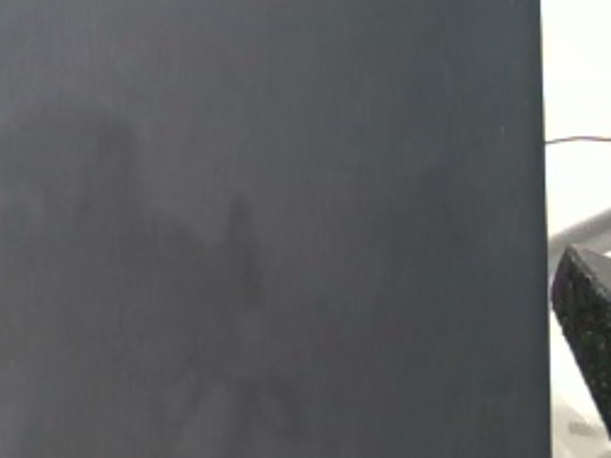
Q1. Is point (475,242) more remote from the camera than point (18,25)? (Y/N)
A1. Y

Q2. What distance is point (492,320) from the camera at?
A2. 0.417 meters

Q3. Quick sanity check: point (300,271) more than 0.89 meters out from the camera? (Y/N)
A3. N

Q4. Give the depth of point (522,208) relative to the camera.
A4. 0.444 meters

